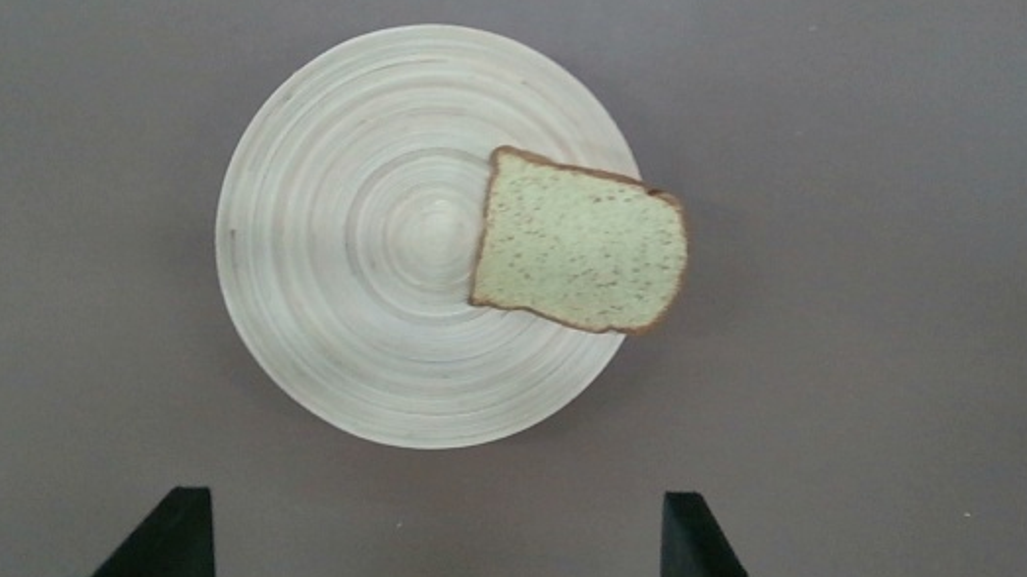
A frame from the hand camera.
Q1. is a 34 cm opening between the fingers too small for the bread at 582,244? Yes or no?
A1. no

Q2. Imagine sliding the bread at 582,244 to where the untouched plate at 350,214 is: how far left/right, up/down and forward/back does it go, by the camera's axes? Measure in cm. Count left and up and forward as positive.
A2. +16.3, +2.0, +3.0

